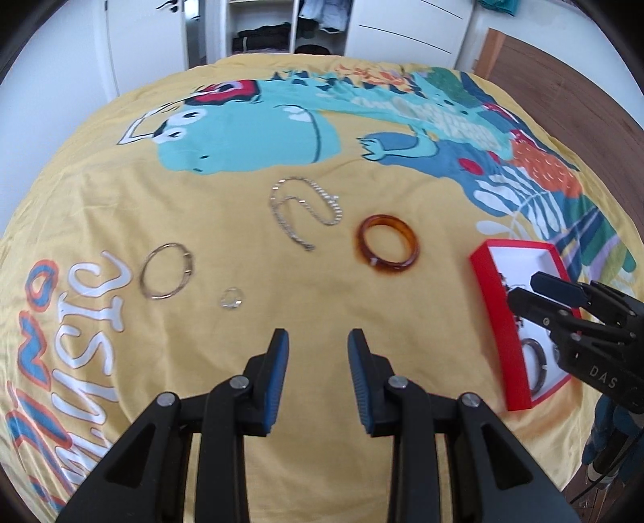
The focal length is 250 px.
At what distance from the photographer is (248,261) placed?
244 millimetres

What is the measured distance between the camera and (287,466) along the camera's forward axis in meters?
0.149

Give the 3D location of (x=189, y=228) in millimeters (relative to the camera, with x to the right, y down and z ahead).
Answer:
(-149, -49, 256)

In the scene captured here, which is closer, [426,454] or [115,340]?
[426,454]

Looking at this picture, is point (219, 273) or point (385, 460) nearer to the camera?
point (385, 460)

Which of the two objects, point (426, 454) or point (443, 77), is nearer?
point (426, 454)

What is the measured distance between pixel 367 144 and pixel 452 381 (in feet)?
1.184

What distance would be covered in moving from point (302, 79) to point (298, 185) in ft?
1.514

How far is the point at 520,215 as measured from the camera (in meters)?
0.345

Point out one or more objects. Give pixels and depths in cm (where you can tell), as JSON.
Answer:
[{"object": "amber bangle", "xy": [389, 246]}, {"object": "bed cover", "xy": [322, 306], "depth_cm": 22.8}, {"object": "small ring", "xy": [232, 300]}, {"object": "red box", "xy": [495, 290], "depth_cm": 22.7}, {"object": "silver chain", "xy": [335, 207]}, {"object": "thin metal hoop bracelet", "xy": [167, 272]}]

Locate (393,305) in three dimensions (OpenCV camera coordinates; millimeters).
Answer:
(73, 34, 235)

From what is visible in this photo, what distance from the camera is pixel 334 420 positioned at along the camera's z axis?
0.176 meters

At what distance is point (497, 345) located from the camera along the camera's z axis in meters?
0.217

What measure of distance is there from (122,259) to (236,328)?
169 mm

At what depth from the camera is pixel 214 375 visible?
0.604 ft

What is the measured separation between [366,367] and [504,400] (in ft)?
0.759

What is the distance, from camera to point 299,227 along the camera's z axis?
0.884 feet

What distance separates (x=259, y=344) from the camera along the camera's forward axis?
0.205m
